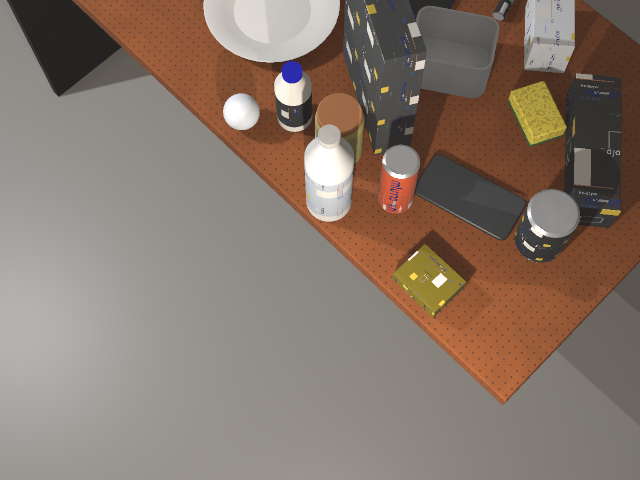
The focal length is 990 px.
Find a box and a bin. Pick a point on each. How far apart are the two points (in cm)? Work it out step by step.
Box: at (549, 35), depth ≈ 152.2 cm
Bin: at (457, 47), depth ≈ 160.2 cm
Difference in the image plane ≈ 13.1 cm
Depth difference = 160.2 − 152.2 = 8.0 cm
Distance = √(difference in the image plane² + depth difference²) = √(13.1² + 8.0²) = 15.3 cm
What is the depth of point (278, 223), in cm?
227.5
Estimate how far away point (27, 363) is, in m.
2.158
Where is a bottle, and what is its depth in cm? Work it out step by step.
Position in the image: (293, 97)
Opposite edges: (275, 96), (311, 96)
Size in pixels = 311 − 275 = 36 px
Actual size ≈ 5.4 cm
Depth = focal length × actual size ÷ size in pixels = 990 × 5.4 ÷ 36 = 148.5 cm
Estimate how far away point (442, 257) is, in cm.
147.4
